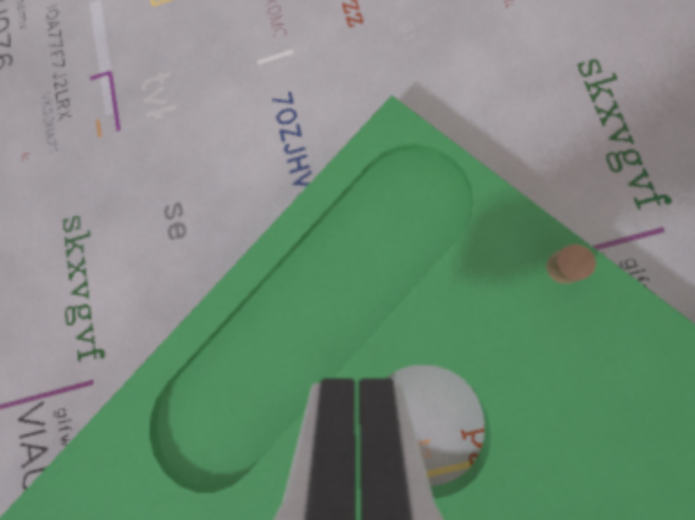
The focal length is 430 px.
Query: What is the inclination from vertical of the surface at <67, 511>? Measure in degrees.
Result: 90°
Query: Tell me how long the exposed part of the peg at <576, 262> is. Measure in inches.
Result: 0.4in
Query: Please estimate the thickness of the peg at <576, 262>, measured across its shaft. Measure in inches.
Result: 0.4in
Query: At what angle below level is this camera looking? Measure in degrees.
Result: 78°
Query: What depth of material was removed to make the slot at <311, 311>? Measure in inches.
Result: 0.2in
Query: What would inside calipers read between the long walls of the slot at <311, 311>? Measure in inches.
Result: 1.6in
